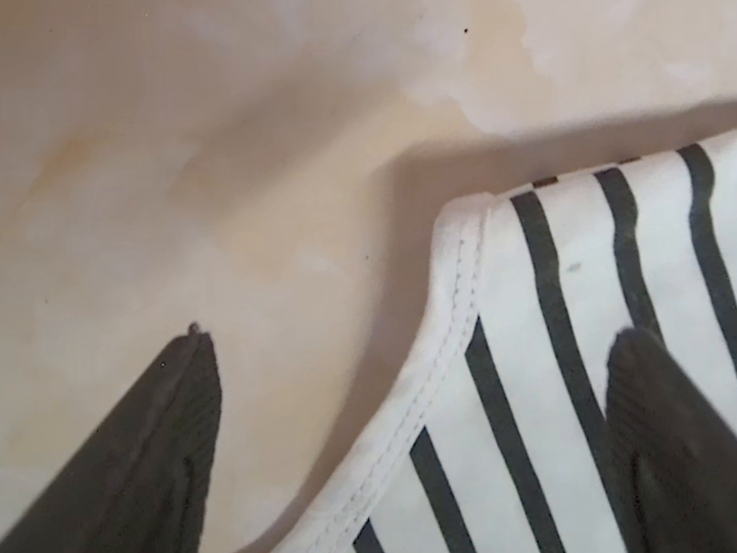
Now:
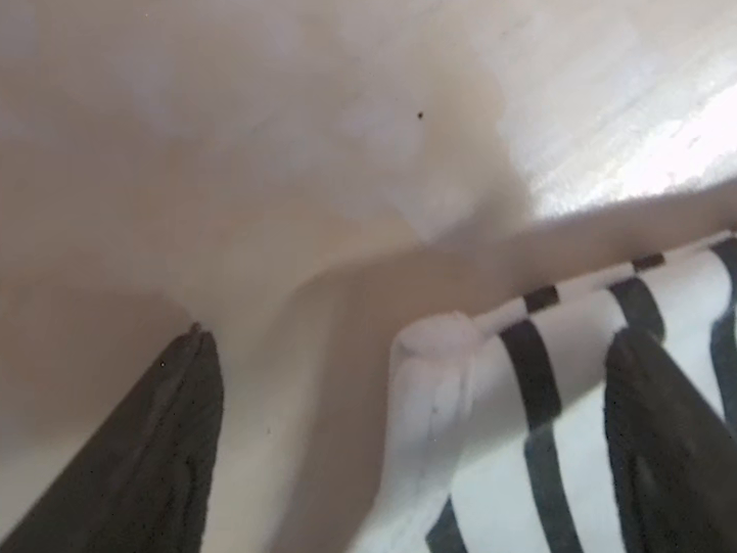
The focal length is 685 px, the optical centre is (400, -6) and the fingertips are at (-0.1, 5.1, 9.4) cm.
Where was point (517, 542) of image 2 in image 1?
[543, 388]
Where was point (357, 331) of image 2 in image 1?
[415, 194]
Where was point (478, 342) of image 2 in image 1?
[496, 208]
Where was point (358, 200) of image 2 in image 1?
[425, 91]
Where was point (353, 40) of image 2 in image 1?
out of view
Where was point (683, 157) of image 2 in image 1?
[668, 67]
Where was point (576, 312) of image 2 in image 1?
[568, 189]
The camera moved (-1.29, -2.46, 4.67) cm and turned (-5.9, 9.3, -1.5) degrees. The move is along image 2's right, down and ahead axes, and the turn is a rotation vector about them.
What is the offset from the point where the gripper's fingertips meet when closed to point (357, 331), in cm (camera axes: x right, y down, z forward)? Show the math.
Same point in image 1: (415, 194)
Lens distortion: small
With the camera's turn undone = (415, 194) rotated by (5.9, -9.3, 1.5) degrees = (300, 120)
Disparity in y = 120 - 331 = -211 px
Pixels from centre = 120 - (-6) = 126 px
Depth = (focal length * move down - pixels from centre * move ahead) / disparity = (685 * (-2.46) - 126 * 4.67) / (-211) = (-1685.1 - 588.42) / (-211) = -2273.52 / (-211) = 10.8 cm
Right of the camera ≈ -0.7 cm
Down from the camera ≈ 5.0 cm
Offset = (right, down, depth) - fingertips = (-0.7, 5.0, 10.8) - (-0.1, 5.1, 9.4) = (-0.6, -0.1, 1.4) cm
Between the fingers? maybe
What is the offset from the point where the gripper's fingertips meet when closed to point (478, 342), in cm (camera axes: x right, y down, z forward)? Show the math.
Same point in image 1: (496, 208)
Lens distortion: small
With the camera's turn undone = (496, 208) rotated by (5.9, -9.3, 1.5) degrees = (379, 132)
Disparity in y = 132 - 342 = -210 px
Pixels from centre = 132 - (-6) = 138 px
Depth = (focal length * move down - pixels from centre * move ahead) / disparity = (685 * (-2.46) - 138 * 4.67) / (-210) = (-1685.1 - 644.46) / (-210) = -2329.56 / (-210) = 11.1 cm
Right of the camera ≈ 1.3 cm
Down from the camera ≈ 5.3 cm
Offset = (right, down, depth) - fingertips = (1.3, 5.3, 11.1) - (-0.1, 5.1, 9.4) = (1.4, 0.2, 1.7) cm
Between the fingers? maybe
